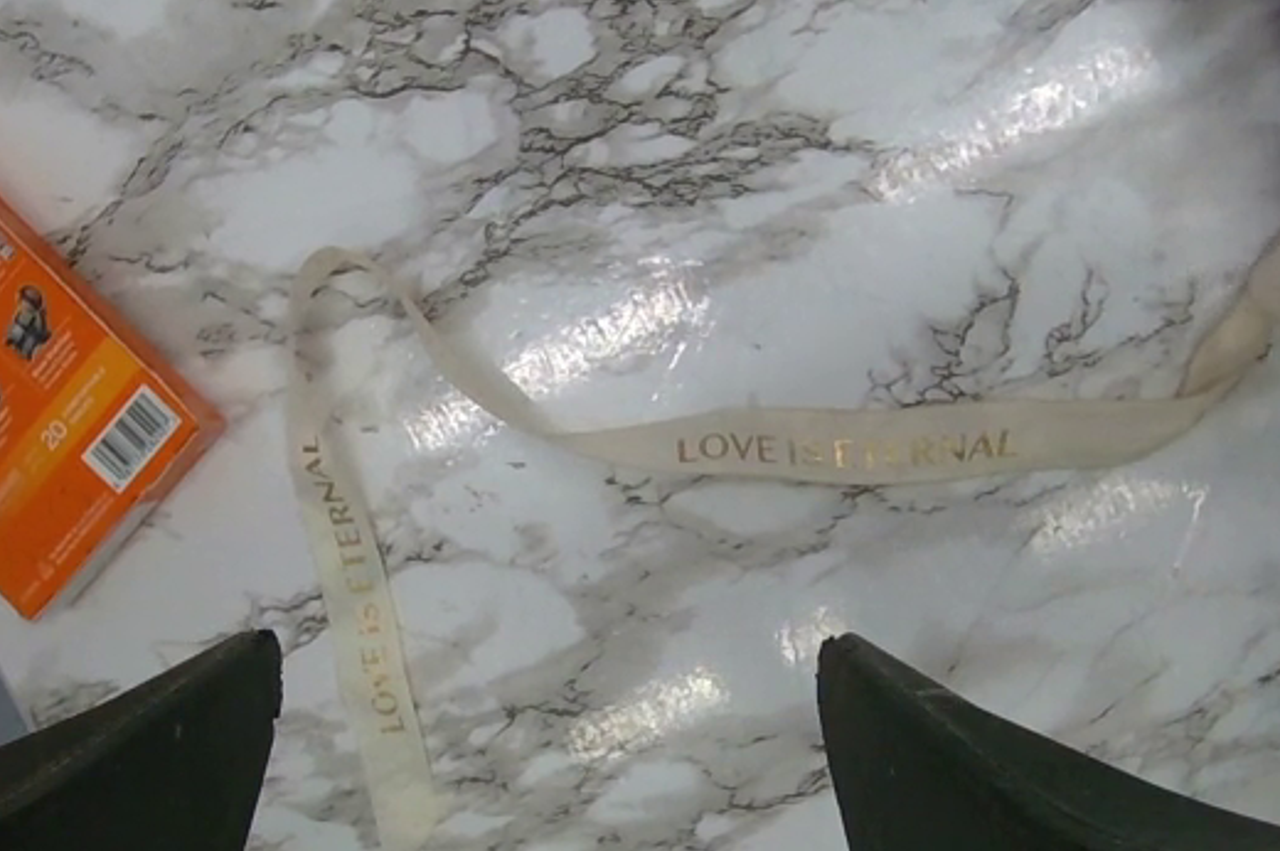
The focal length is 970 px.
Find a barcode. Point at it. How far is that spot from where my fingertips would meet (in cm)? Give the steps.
Where the fingertips would meet: pixel (543, 655), depth ≈ 14.9 cm
Barcode: pixel (144, 424), depth ≈ 32.2 cm
Ahead = object depth - fingertip depth = 32.2 - 14.9 = 17.3 cm
Right of the fingertips ≈ -14.2 cm
Down from the fingertips ≈ -5.5 cm
Distance = sqrt(ahead^2 + right^2 + down^2) = sqrt(17.3^2 + (-14.2)^2 + (-5.5)^2) = 23.0 cm
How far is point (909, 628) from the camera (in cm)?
33.2
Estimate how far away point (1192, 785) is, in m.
0.331
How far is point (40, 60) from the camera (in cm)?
33.2
